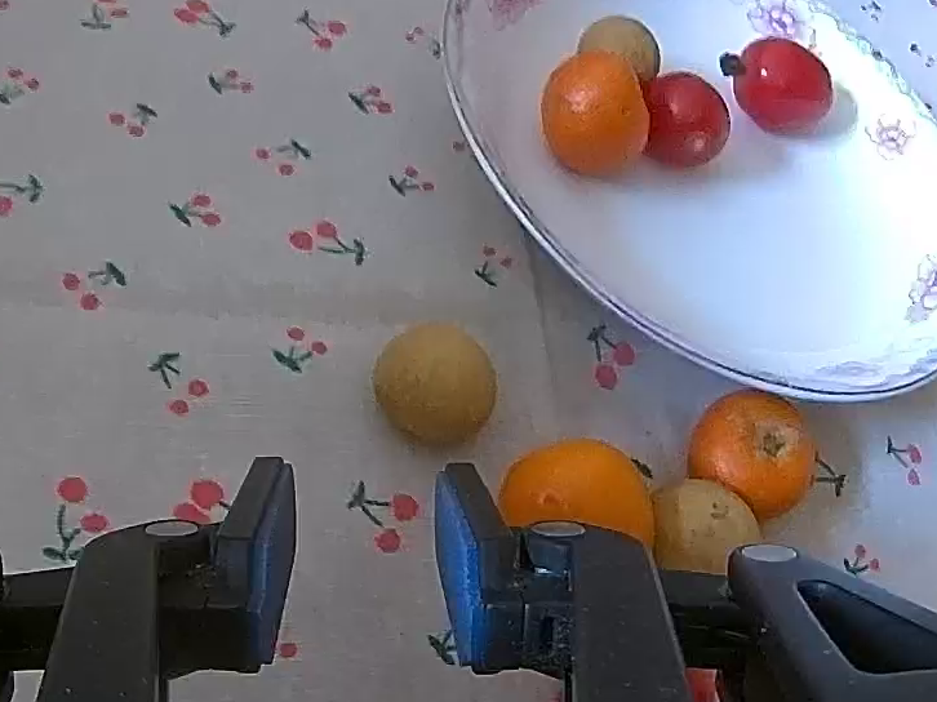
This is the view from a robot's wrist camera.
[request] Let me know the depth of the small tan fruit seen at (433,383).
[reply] 0.212 m
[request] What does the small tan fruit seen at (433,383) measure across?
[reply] 0.029 m
